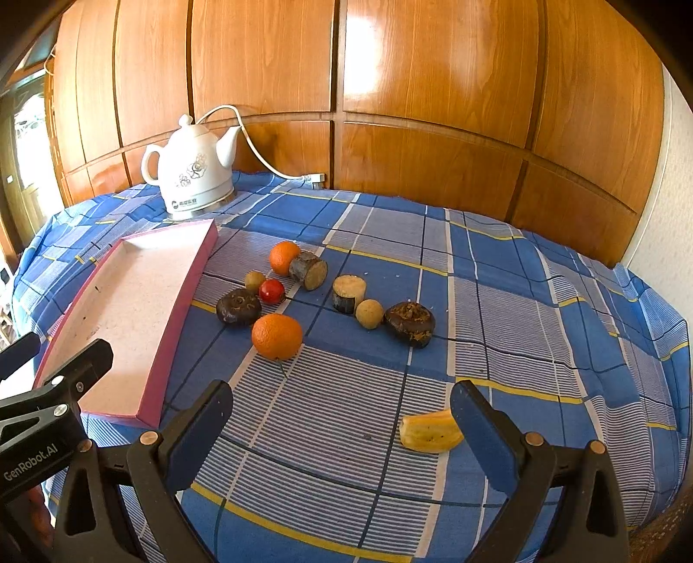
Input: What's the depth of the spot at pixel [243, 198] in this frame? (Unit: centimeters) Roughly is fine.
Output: 47 centimeters.
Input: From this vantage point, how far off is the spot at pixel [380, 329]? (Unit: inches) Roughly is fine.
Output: 10 inches.
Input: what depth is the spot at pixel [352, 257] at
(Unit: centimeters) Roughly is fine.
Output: 33 centimeters.
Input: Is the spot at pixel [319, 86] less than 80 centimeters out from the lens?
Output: Yep.
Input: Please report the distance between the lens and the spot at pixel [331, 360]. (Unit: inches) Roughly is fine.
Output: 9 inches.
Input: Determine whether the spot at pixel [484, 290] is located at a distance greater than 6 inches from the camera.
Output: Yep.
